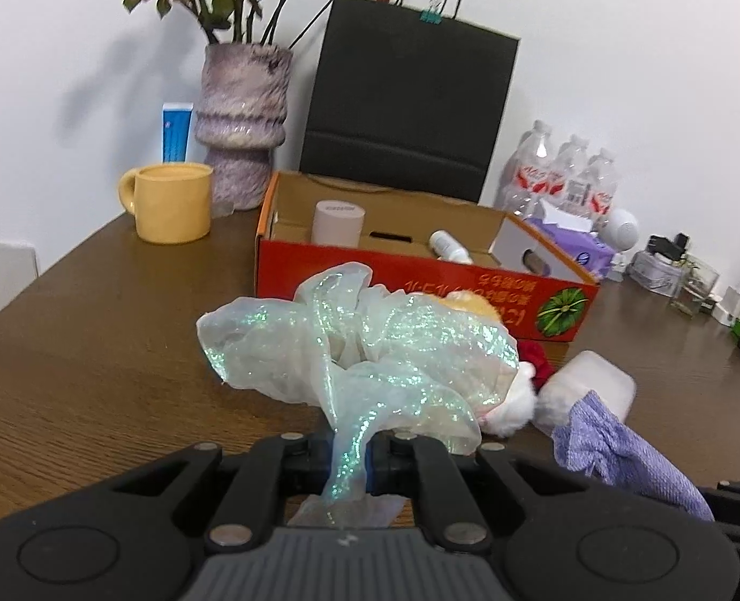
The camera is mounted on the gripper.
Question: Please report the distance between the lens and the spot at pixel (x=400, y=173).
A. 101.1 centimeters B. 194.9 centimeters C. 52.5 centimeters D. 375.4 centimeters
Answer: C

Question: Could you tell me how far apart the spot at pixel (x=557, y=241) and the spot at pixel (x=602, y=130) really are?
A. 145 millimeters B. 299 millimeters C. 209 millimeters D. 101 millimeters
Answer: B

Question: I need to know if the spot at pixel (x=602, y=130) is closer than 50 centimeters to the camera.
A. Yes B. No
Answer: B

